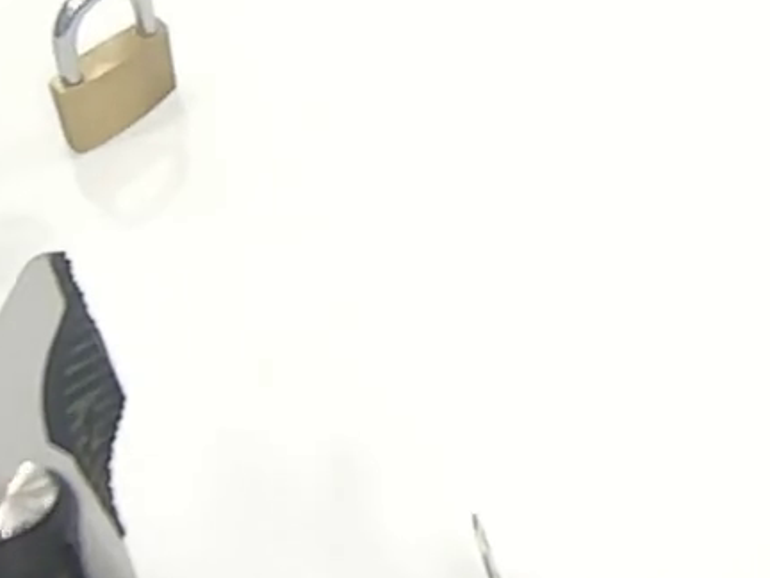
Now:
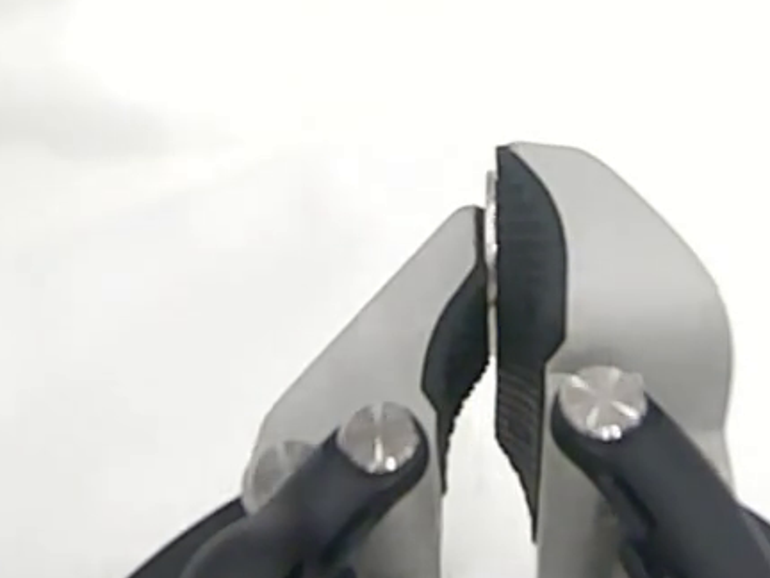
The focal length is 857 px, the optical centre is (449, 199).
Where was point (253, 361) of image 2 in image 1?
[325, 541]
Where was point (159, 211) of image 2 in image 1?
[232, 418]
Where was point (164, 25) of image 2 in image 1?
[218, 257]
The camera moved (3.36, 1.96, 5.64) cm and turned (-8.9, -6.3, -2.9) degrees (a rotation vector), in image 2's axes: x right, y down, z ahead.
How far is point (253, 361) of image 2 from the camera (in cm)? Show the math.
Match in image 1: (325, 541)
Lens distortion: small
With the camera's turn undone = (325, 541) rotated by (8.9, 6.3, 2.9) degrees = (411, 388)
Shift in x = 411 - 253 = 158 px
Pixels from centre = 411 - 449 = -38 px
Depth = (focal length · move right - pixels from centre · move ahead) / shift = (857 · 3.36 - (-38) · 5.64) / 158 = (2879.52 - (-214.32)) / 158 = 3093.84 / 158 = 19.6 cm
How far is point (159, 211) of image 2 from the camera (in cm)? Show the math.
Match in image 1: (232, 418)
Lens distortion: small
With the camera's turn undone = (232, 418) rotated by (8.9, 6.3, 2.9) degrees = (327, 269)
Shift in x = 327 - 159 = 168 px
Pixels from centre = 327 - 449 = -122 px
Depth = (focal length · move right - pixels from centre · move ahead) / shift = (857 · 3.36 - (-122) · 5.64) / 168 = (2879.52 - (-688.08)) / 168 = 3567.6 / 168 = 21.2 cm
